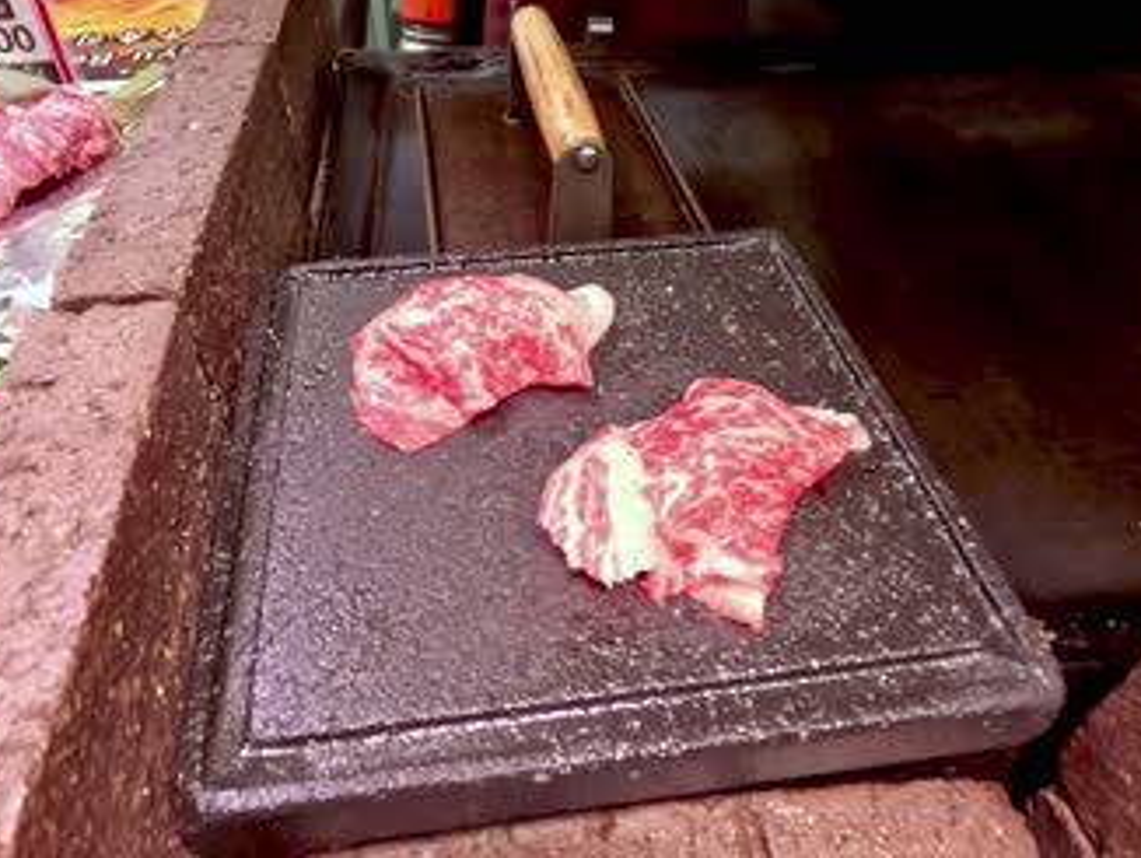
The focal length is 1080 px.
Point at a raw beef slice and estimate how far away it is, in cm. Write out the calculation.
Position in the image: (698, 495)
Edges: (558, 544), (866, 432)
Apparent span = √((866 − 558)² + (544 − 432)²) = 328 px
True span ≈ 12.0 cm
Depth = focal length × true span ÷ apparent span = 1080 × 12.0 ÷ 328 = 39.5 cm
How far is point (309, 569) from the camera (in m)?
0.38
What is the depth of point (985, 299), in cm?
58.3
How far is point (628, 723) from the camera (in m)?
0.34
